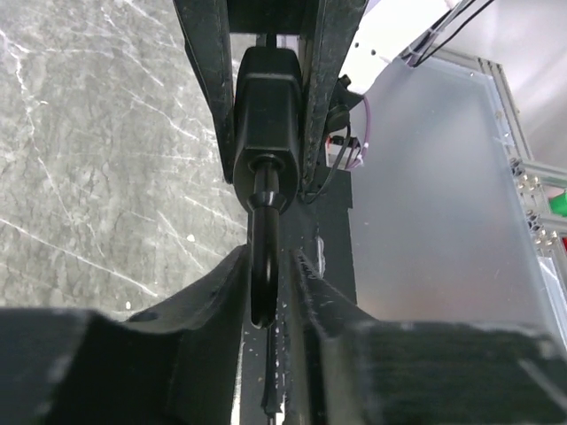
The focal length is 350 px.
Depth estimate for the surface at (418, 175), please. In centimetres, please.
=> About 60.8cm.
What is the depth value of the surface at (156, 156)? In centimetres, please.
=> About 47.0cm.
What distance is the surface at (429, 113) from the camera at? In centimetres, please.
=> About 68.4cm.
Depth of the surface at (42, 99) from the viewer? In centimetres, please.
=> About 44.9cm.
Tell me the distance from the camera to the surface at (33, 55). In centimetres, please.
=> About 46.8cm.
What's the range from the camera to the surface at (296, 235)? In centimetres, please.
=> About 48.6cm.
